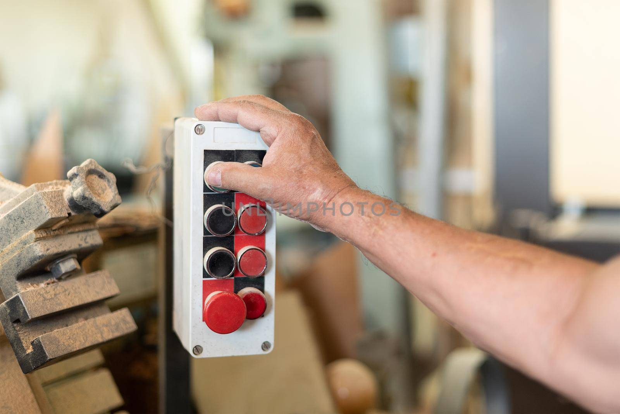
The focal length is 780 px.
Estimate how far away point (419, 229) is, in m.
0.751
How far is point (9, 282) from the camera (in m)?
0.738
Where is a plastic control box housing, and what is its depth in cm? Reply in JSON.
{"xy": [203, 242], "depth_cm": 77.2}
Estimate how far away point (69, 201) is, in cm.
73.6
